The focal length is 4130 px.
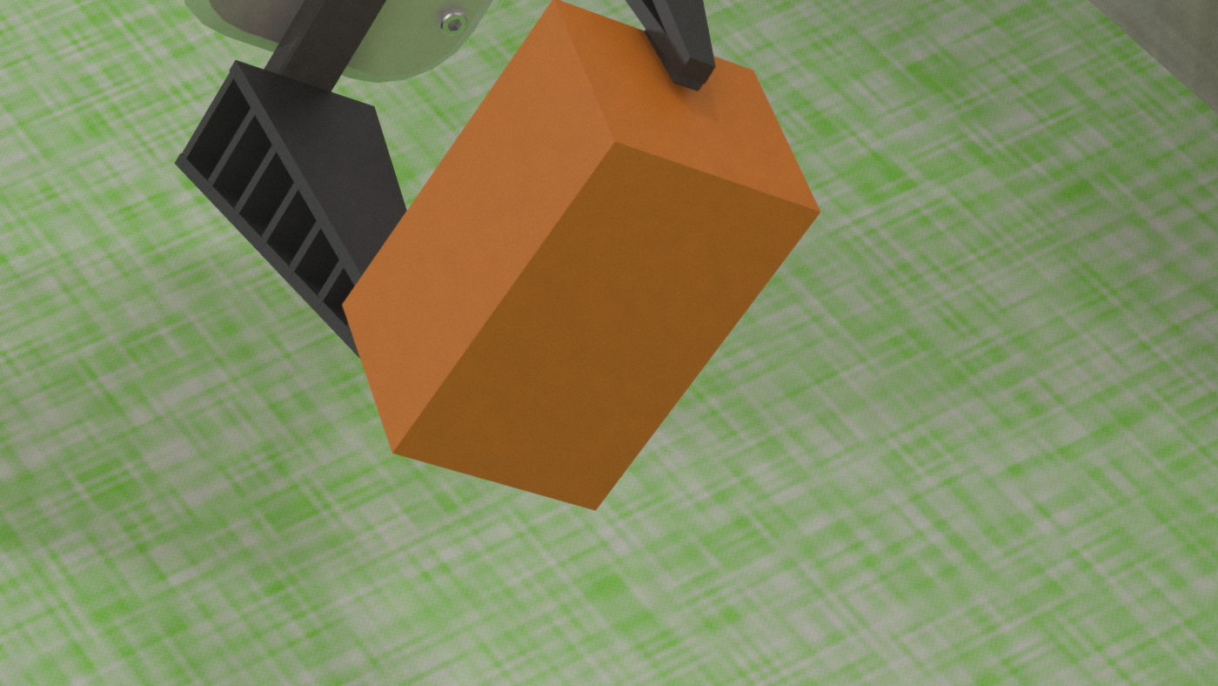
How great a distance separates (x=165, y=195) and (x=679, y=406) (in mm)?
137

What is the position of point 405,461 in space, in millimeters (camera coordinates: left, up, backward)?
(44, -25, -884)

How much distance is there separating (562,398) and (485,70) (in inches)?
13.97

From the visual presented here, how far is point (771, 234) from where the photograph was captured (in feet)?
2.02

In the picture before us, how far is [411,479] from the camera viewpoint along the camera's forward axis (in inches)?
34.67

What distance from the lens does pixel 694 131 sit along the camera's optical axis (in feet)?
2.01

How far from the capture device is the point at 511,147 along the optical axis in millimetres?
620

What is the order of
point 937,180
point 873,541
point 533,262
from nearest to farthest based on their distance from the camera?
1. point 533,262
2. point 873,541
3. point 937,180

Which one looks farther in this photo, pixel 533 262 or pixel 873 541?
pixel 873 541

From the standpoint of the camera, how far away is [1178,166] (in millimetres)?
943

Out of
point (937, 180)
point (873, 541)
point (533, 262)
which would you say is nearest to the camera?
point (533, 262)

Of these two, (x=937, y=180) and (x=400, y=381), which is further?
(x=937, y=180)

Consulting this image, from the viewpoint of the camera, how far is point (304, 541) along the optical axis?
0.87 metres

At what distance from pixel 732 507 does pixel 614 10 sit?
0.545ft

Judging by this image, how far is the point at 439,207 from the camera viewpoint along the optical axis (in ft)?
2.08

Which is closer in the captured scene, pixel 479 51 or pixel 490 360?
pixel 490 360

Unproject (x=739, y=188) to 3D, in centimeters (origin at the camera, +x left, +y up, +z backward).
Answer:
(-1.9, 2.3, -60.9)

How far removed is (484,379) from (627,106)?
0.05 meters

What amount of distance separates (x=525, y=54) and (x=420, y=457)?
0.207 ft

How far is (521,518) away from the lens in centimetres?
87.1

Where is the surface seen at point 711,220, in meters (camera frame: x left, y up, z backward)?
(-0.015, 0.018, -0.612)

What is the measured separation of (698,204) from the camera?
1.999ft

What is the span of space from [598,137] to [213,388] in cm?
31.6
